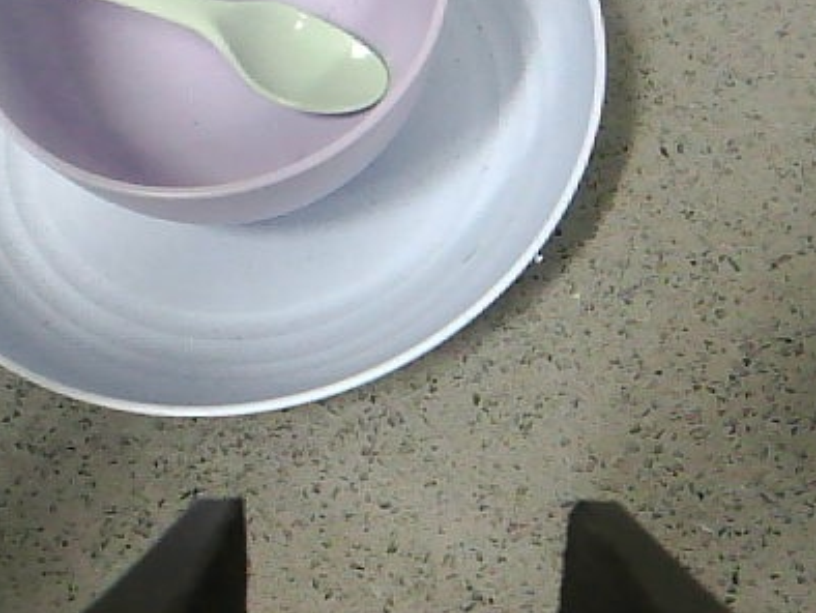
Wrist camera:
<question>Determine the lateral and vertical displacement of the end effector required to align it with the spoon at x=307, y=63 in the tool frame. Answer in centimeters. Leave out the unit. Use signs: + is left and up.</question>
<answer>[3.1, 3.0]</answer>
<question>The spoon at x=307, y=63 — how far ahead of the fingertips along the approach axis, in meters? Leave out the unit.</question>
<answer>0.231</answer>
